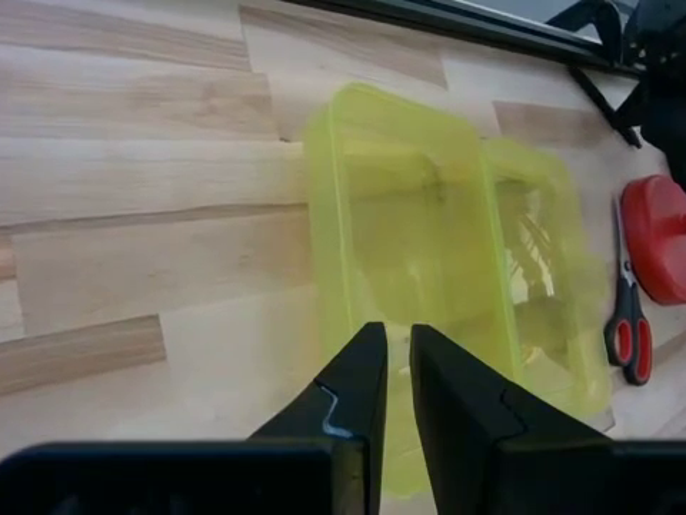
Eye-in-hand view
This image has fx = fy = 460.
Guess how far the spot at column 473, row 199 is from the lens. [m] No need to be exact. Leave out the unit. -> 0.32
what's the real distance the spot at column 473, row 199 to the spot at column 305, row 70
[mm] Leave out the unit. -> 141
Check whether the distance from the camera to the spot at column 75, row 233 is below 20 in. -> Yes.
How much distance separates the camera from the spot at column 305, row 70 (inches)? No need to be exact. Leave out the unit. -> 11
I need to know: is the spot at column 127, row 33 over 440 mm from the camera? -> No.
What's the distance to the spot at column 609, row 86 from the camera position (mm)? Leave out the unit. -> 516
